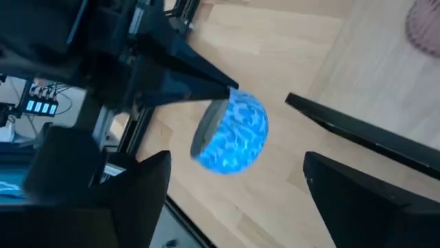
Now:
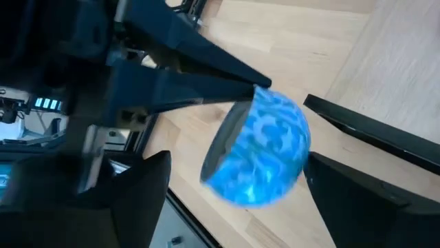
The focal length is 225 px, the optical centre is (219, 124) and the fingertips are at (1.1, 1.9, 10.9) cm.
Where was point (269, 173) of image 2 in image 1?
[245, 141]
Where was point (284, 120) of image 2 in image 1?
[252, 106]
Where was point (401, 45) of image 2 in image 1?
[372, 48]
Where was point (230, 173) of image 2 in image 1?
[219, 144]
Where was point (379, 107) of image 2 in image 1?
[353, 104]
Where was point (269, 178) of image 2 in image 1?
[245, 144]
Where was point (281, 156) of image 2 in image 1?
[252, 128]
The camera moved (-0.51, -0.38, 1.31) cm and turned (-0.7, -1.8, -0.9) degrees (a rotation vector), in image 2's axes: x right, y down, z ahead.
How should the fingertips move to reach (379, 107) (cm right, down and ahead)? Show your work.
In image 1: (353, 104)
Lens distortion: small, but the point shifts too little to triangulate reliably
Depth: about 18.7 cm
Right of the camera: about 13.5 cm
Down from the camera: about -1.4 cm
Offset = (right, down, depth) - fingertips = (13.5, -1.4, 18.7) - (1.1, 1.9, 10.9) = (12.4, -3.3, 7.8) cm
Would the fingertips close on that exact spot? no
